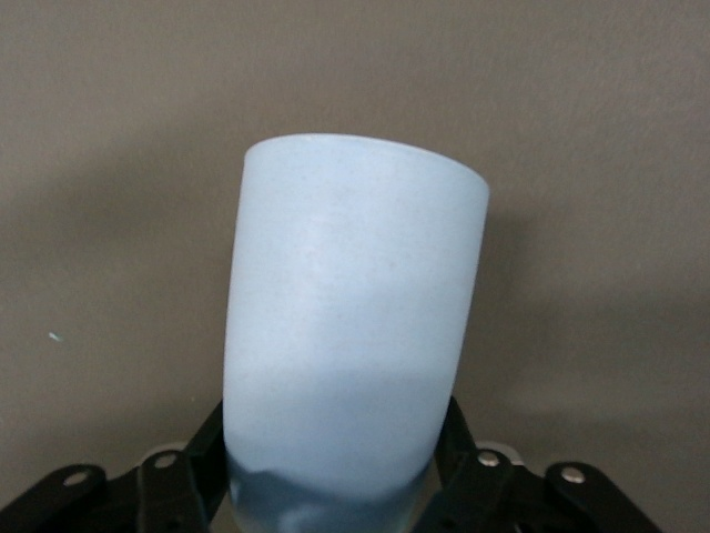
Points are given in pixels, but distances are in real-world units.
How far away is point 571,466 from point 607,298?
0.243 feet

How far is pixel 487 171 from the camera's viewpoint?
163 millimetres

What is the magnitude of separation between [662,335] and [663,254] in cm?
2.9

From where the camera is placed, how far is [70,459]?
0.684ft

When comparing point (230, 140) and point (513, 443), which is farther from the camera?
point (230, 140)

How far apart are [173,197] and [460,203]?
13.7 cm

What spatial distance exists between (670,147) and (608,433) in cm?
10.6

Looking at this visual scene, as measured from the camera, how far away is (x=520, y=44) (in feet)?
0.52

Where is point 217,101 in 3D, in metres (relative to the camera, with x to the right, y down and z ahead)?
(-0.061, -0.073, 0.186)

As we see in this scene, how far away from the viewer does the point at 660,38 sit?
5.89 inches

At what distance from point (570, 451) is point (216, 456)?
12.7cm

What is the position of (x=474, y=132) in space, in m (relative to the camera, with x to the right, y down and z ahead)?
(0.044, -0.052, 0.164)

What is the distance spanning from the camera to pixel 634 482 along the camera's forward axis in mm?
157

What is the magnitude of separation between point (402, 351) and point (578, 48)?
13.1 cm

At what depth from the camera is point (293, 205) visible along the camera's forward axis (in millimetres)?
106

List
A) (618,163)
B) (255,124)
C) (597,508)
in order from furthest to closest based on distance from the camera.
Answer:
(255,124)
(618,163)
(597,508)

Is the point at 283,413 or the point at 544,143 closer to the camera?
the point at 283,413

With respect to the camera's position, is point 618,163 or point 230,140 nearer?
point 618,163

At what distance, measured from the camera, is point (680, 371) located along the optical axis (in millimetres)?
152

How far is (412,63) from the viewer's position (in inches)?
6.61

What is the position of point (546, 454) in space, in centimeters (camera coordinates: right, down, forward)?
(7.2, 7.1, 16.2)

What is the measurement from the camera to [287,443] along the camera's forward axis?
0.11m

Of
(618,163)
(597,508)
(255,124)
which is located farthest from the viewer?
(255,124)
